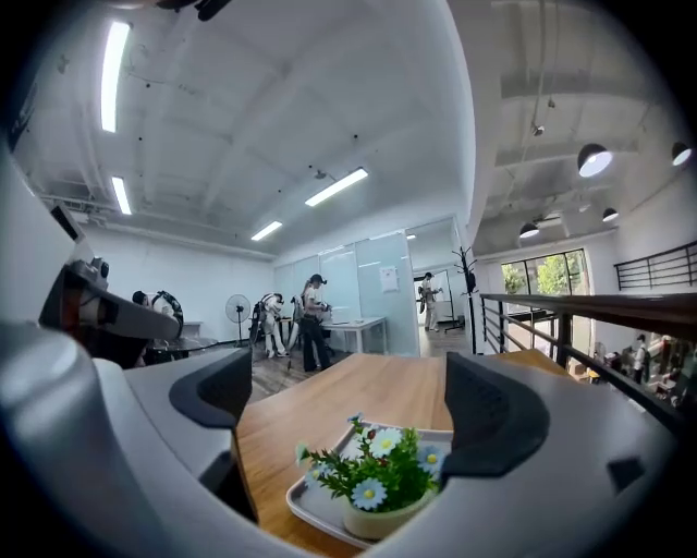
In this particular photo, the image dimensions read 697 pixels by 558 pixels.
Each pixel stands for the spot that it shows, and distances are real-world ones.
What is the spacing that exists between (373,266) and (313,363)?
7.024 ft

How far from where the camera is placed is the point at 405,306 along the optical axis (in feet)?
9.55

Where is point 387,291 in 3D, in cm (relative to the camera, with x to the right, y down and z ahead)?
(80.7, 30.3, 313.0)

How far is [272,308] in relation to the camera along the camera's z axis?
10.790 ft

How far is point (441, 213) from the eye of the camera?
102.44 inches

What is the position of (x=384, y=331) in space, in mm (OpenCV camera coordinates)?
(768, 1091, 3072)

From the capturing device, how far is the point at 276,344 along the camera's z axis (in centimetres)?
331.5

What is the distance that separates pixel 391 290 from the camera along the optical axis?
307.7cm

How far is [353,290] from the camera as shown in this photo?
3568mm

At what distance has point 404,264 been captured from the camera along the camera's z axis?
2.97m

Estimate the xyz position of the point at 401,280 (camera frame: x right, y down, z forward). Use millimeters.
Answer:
(1043, 89, 2990)

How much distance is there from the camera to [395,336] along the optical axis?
297.4cm

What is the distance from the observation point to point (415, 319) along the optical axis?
2789mm

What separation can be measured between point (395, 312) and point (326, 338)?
5.367 ft
